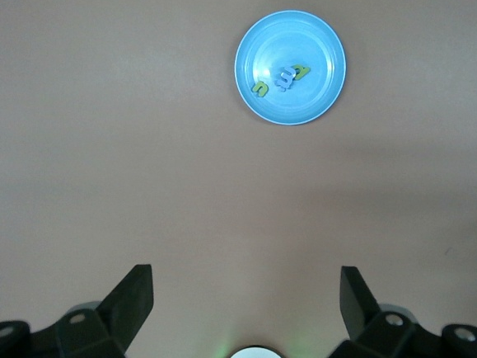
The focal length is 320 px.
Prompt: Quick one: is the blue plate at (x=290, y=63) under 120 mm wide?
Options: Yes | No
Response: No

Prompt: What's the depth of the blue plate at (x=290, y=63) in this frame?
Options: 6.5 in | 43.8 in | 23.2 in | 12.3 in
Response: 23.2 in

